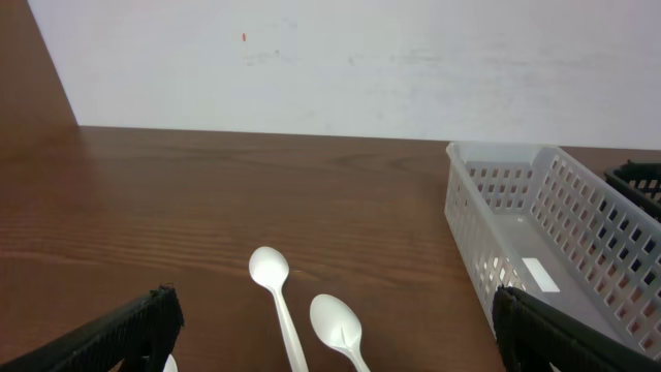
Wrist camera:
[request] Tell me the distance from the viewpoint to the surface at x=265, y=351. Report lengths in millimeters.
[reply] The depth is 258 mm.
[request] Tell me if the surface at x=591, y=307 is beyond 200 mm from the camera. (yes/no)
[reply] Yes
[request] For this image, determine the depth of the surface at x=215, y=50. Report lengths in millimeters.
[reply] It's roughly 550 mm from the lens.
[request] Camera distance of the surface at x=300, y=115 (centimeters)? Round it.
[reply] Looks like 60 cm.
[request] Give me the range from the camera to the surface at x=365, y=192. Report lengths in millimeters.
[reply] It's 456 mm away.
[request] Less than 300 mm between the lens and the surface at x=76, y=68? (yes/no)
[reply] No
